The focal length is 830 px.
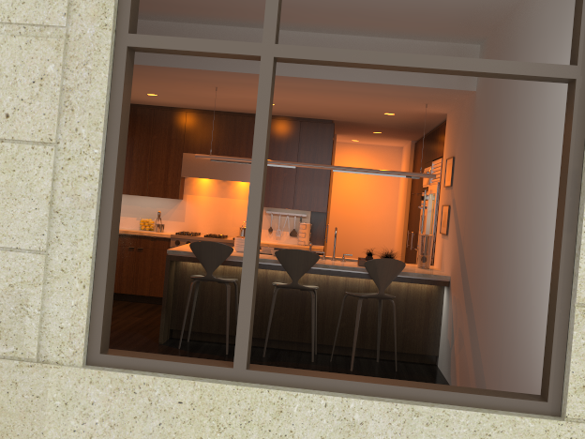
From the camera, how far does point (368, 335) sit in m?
8.23

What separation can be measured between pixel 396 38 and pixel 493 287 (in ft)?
8.51

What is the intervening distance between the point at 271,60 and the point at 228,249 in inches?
153

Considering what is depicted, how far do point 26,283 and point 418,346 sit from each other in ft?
16.2

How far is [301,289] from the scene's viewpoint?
789 centimetres

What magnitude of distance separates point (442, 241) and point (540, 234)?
3.94 metres

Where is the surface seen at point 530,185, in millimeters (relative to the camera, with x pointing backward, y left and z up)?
(-5005, -1422, 206)

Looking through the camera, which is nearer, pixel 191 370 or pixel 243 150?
pixel 191 370

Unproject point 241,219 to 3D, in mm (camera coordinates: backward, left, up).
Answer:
(-11268, 695, 8)

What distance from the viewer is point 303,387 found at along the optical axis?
4.07 m

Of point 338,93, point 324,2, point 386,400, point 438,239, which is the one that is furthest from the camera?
point 438,239

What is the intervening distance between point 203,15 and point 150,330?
11.3 feet

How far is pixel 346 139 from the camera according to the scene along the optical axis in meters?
13.9

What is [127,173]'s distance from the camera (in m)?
11.0

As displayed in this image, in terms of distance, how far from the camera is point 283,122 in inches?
429

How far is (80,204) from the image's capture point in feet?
13.4

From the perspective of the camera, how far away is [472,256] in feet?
22.2

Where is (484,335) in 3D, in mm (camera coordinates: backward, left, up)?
(-6024, -1375, -830)

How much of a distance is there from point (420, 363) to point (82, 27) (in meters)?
5.36

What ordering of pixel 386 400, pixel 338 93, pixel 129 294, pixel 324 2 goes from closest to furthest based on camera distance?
1. pixel 386 400
2. pixel 324 2
3. pixel 338 93
4. pixel 129 294

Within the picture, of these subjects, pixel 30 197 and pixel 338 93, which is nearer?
pixel 30 197

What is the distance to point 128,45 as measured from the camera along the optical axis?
4.10 m

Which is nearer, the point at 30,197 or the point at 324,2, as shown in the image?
the point at 30,197
